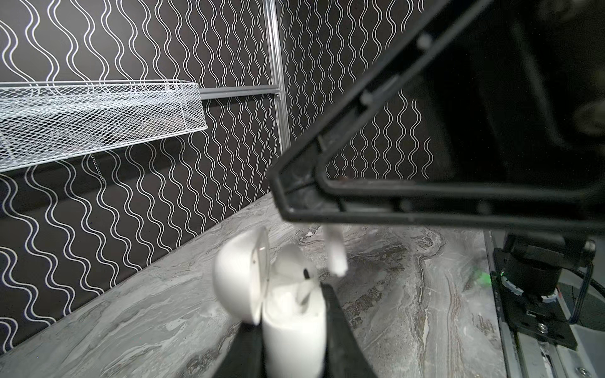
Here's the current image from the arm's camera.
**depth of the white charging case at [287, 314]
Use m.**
0.065 m

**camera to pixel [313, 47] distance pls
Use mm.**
793 mm

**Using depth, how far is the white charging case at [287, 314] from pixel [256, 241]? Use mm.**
24 mm

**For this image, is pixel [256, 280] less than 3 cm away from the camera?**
No

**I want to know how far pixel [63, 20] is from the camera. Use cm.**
43.0 cm

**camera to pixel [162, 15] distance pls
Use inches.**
22.5 in

